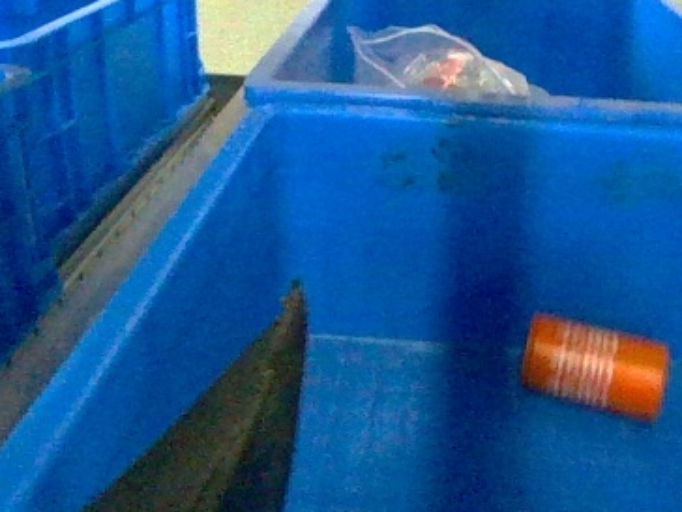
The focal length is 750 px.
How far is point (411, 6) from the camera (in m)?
0.85
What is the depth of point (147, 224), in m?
0.59
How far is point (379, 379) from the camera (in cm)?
44.1
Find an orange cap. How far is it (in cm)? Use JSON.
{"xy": [594, 364], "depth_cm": 41.0}
